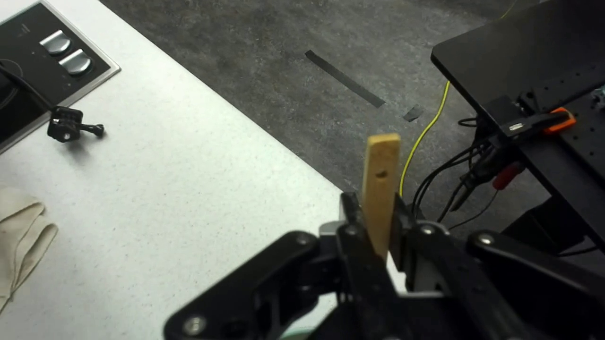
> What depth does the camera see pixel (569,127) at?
Approx. 16.7 inches
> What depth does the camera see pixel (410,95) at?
Approx. 60.9 inches
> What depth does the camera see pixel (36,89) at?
Approx. 21.4 inches
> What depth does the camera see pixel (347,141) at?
Approx. 57.4 inches
